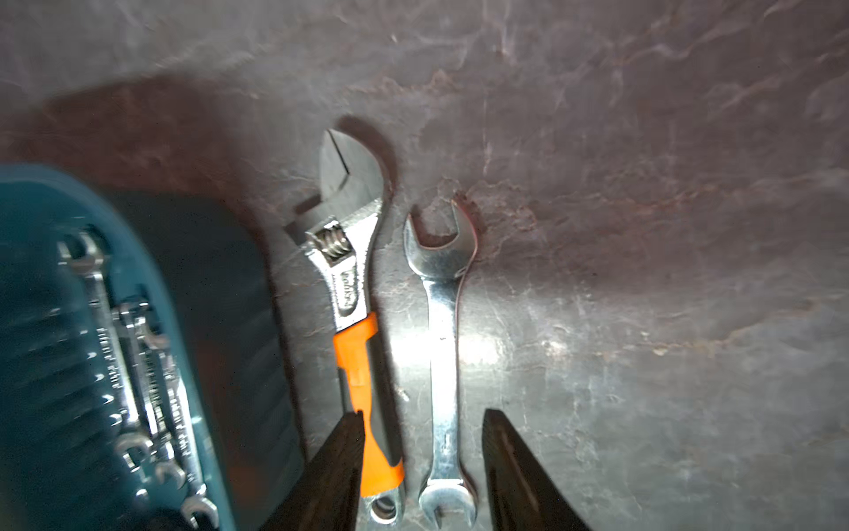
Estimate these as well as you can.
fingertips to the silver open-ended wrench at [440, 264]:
right by 9 mm, up by 24 mm and forward by 63 mm
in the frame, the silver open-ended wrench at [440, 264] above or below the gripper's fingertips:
above
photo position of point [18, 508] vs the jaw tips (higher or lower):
lower
